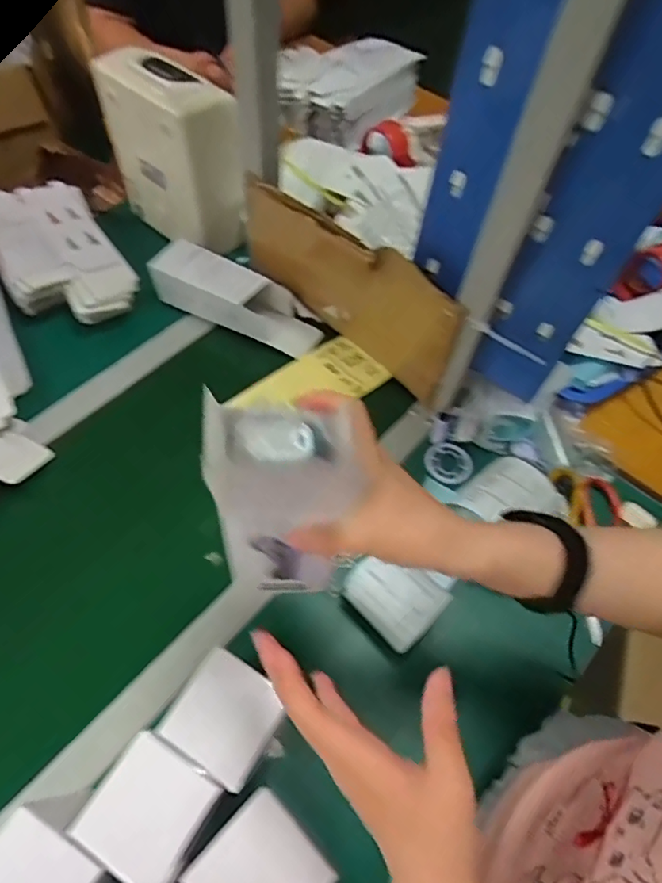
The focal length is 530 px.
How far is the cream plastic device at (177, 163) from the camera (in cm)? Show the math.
Edge pixels: (155, 52), (209, 250)
Real size ~ 30.5 cm
Apparent size = sqrt((209 - 155)**2 + (250 - 52)**2) = 205 px
Distance = focal length * real size / apparent size = 530 * 30.5 / 205 = 78.9 cm
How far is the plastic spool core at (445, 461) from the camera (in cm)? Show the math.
Edge pixels: (423, 464), (473, 464)
Real size ~ 6.6 cm
Apparent size = 473 - 423 = 50 px
Distance = focal length * real size / apparent size = 530 * 6.6 / 50 = 70.0 cm
